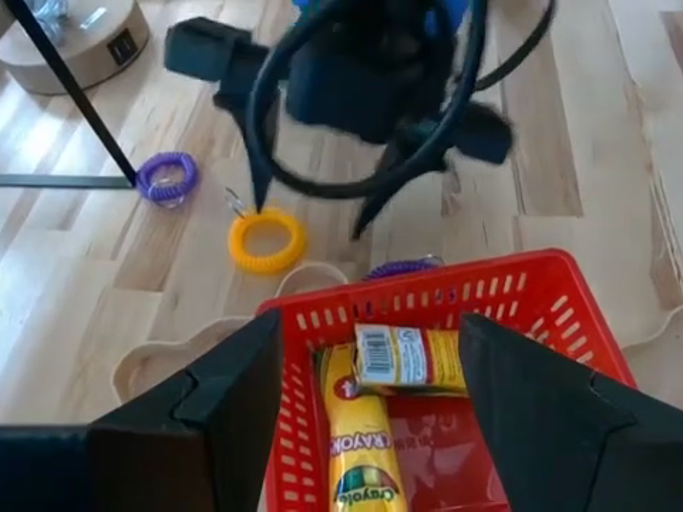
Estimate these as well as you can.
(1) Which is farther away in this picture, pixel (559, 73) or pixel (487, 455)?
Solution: Pixel (559, 73).
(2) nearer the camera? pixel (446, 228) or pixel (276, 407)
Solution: Pixel (276, 407).
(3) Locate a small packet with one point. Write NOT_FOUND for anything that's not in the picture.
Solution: (404, 354)
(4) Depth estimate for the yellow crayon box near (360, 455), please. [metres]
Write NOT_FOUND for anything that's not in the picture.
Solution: About 0.194 m.
